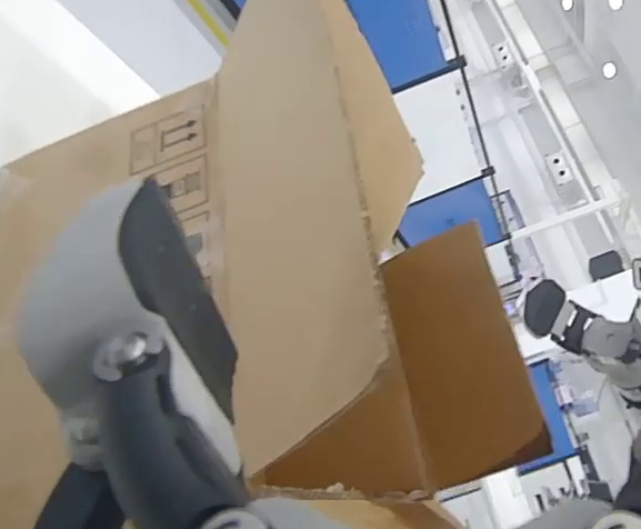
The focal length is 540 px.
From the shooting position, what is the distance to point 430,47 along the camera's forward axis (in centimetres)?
308.3

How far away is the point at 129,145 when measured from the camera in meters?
0.315

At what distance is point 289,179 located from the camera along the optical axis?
0.217 meters

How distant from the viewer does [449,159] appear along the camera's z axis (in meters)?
4.221

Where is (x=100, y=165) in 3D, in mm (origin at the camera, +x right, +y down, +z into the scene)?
(-122, -56, 318)

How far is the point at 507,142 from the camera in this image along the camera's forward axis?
7688mm

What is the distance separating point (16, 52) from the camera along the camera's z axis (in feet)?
1.362

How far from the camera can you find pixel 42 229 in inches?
12.46

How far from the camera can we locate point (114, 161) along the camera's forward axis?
12.38 inches

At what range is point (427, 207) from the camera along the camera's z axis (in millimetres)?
4750
